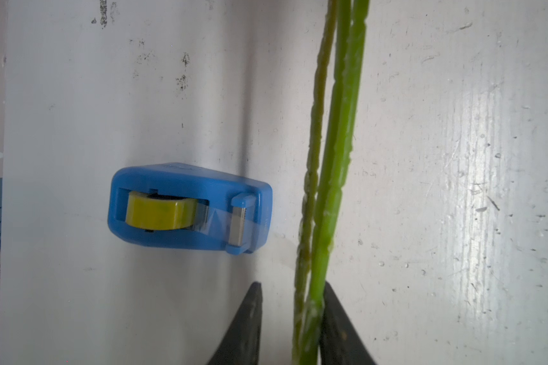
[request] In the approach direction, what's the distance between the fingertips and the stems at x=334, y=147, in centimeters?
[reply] 0.8
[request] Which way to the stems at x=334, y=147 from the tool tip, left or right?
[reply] right
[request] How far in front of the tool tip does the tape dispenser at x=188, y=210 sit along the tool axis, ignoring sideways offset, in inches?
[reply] 2.5
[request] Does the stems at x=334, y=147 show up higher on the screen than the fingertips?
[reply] yes
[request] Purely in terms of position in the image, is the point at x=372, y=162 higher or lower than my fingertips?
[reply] higher
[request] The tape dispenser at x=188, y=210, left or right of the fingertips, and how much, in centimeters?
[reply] 7.2 left
